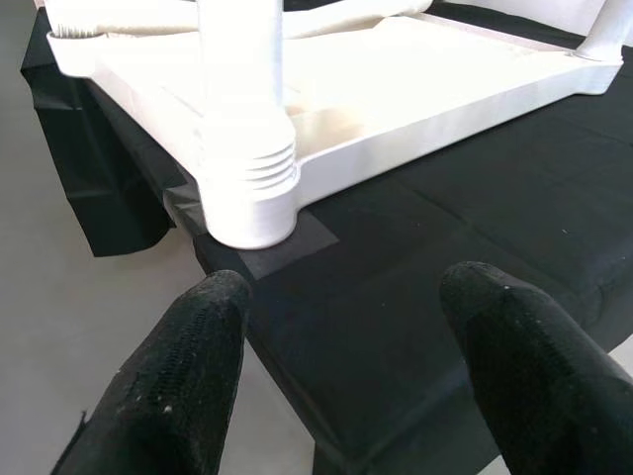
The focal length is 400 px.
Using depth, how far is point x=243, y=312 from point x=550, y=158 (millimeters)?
312

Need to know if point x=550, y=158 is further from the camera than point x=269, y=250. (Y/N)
Y

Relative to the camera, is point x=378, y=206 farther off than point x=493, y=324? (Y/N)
Y

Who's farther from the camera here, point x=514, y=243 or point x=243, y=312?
point x=514, y=243

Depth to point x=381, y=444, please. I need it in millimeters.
151

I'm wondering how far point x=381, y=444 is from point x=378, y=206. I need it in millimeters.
149

